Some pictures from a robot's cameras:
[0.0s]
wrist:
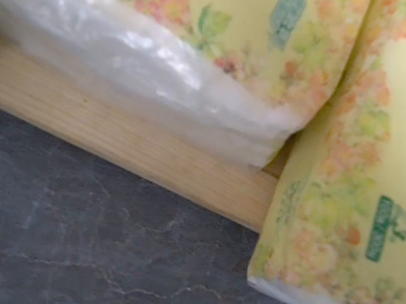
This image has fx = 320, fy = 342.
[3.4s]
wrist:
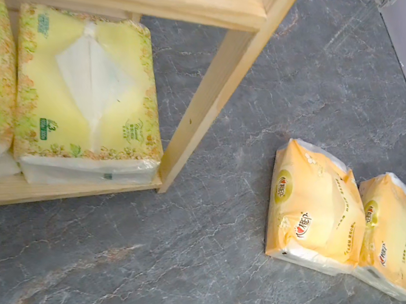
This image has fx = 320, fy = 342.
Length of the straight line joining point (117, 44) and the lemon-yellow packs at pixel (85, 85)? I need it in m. 0.045m
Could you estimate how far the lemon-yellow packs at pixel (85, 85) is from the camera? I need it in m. 0.263m
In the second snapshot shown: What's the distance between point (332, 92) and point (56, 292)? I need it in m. 0.422m
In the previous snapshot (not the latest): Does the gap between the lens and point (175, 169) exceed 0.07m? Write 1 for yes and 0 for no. 1
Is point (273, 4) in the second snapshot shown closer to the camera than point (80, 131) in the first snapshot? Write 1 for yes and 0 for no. 0
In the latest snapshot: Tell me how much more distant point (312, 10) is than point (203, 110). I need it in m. 0.329m
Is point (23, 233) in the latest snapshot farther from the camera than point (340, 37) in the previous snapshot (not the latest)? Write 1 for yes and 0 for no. 1
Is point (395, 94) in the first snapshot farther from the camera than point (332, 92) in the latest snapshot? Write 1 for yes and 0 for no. 0
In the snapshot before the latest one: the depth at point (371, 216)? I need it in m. 0.073m
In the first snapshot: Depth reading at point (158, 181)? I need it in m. 0.116m
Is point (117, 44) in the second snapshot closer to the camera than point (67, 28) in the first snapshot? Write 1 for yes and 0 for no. 0
